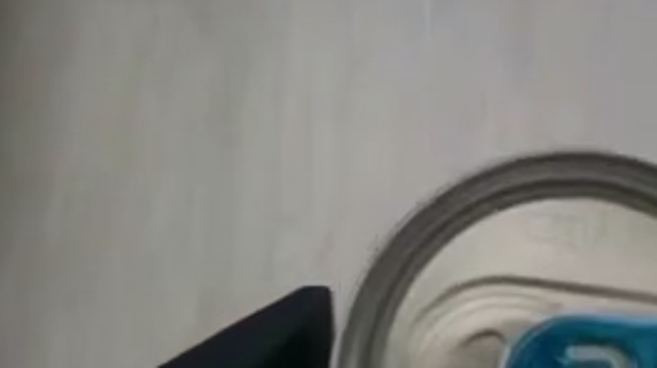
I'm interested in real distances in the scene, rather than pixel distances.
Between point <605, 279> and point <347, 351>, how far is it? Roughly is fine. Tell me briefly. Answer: 1 in
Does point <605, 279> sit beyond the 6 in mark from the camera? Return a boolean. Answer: False
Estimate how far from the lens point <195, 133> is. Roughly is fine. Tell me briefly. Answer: Estimated at 9 in.
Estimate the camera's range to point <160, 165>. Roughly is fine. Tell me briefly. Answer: Somewhere near 9 in.
